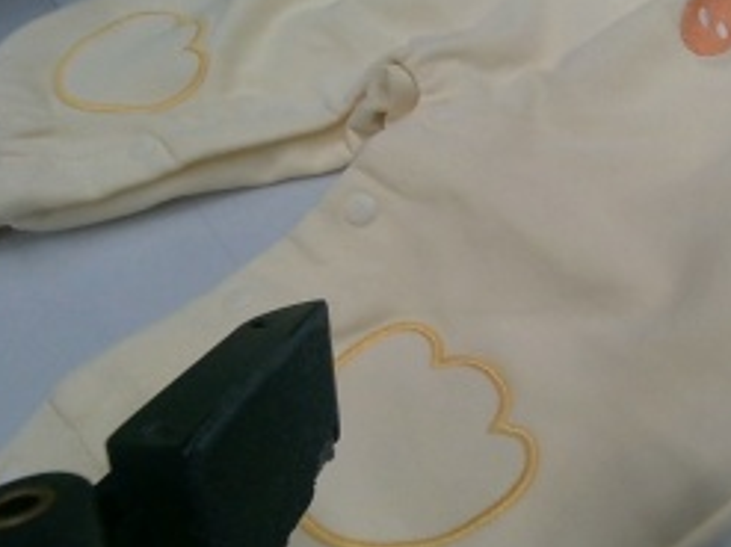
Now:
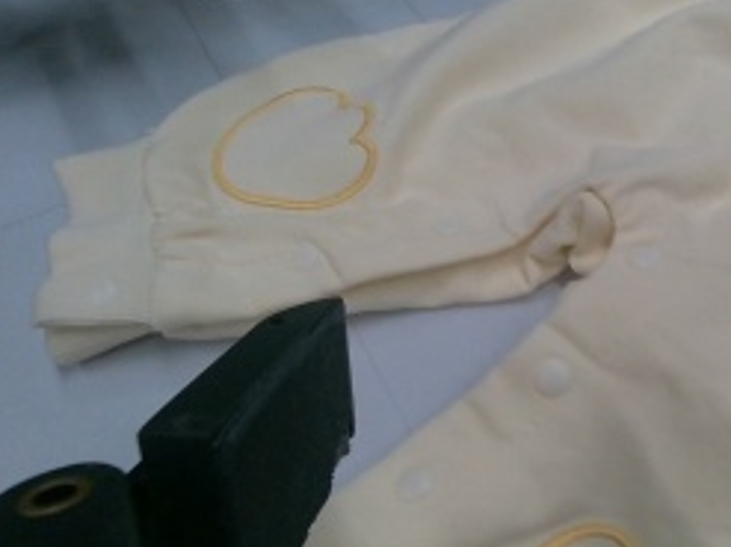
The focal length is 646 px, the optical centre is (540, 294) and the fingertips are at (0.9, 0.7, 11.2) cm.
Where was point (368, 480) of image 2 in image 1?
[198, 305]
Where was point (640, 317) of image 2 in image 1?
[436, 155]
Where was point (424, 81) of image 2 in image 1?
out of view
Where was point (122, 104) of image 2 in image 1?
out of view
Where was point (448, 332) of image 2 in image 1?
[283, 201]
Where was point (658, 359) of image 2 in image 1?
[451, 185]
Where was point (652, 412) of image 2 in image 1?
[447, 228]
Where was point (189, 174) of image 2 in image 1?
[27, 88]
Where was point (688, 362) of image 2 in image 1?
[478, 186]
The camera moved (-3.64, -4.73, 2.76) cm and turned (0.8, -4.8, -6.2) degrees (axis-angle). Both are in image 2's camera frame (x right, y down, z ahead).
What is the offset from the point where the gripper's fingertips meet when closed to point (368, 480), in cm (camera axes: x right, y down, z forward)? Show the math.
Same point in image 1: (198, 305)
Lens distortion: small
Without the rotation = (198, 305) rotated by (-0.8, 4.8, 6.2) degrees = (265, 281)
Shift in y = 281 − 480 = -199 px
Pixels from centre = 281 − 294 = -13 px
Depth = (focal length × move down − pixels from centre × move ahead) ÷ shift = (646 × (-4.73) − (-13) × 2.76) ÷ (-199) = (-3055.58 − (-35.88)) ÷ (-199) = -3019.7 ÷ (-199) = 15.2 cm
Right of the camera = (x − centre x) × depth ÷ focal length = (368 − 540) × 15.2 ÷ 646 = -4.0 cm
Down from the camera = (y − centre y) × depth ÷ focal length = (480 − 294) × 15.2 ÷ 646 = 4.4 cm
From the fingertips = (right, down, depth) − fingertips = (-4.0, 4.4, 15.2) − (0.9, 0.7, 11.2) = (-4.9, 3.7, 4.0) cm
Between the fingers? no
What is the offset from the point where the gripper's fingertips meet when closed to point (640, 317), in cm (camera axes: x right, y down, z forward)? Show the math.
Same point in image 1: (436, 155)
Lens distortion: small
Without the rotation = (436, 155) rotated by (-0.8, 4.8, 6.2) degrees = (506, 158)
Shift in y = 158 − 317 = -159 px
Pixels from centre = 158 − 294 = -136 px
Depth = (focal length × move down − pixels from centre × move ahead) ÷ shift = (646 × (-4.73) − (-136) × 2.76) ÷ (-159) = (-3055.58 − (-375.36)) ÷ (-159) = -2680.22 ÷ (-159) = 16.9 cm
Right of the camera = (x − centre x) × depth ÷ focal length = (640 − 540) × 16.9 ÷ 646 = 2.6 cm
Down from the camera = (y − centre y) × depth ÷ focal length = (317 − 294) × 16.9 ÷ 646 = 0.6 cm
From the fingertips = (right, down, depth) − fingertips = (2.6, 0.6, 16.9) − (0.9, 0.7, 11.2) = (1.7, -0.1, 5.7) cm
Between the fingers? no
